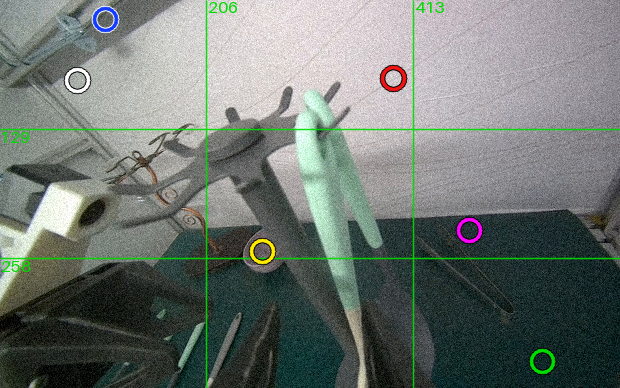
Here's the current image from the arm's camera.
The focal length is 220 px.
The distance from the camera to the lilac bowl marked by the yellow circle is 57.9 centimetres.
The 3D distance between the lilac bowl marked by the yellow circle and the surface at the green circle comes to 54.0 centimetres.
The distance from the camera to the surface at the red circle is 37.3 centimetres.
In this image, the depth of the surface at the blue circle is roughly 42.8 centimetres.
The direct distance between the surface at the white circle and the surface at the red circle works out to 75.7 centimetres.
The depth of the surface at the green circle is 29.8 centimetres.
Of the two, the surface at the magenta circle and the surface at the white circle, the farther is the surface at the white circle.
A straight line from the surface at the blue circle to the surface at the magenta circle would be 84.7 centimetres long.
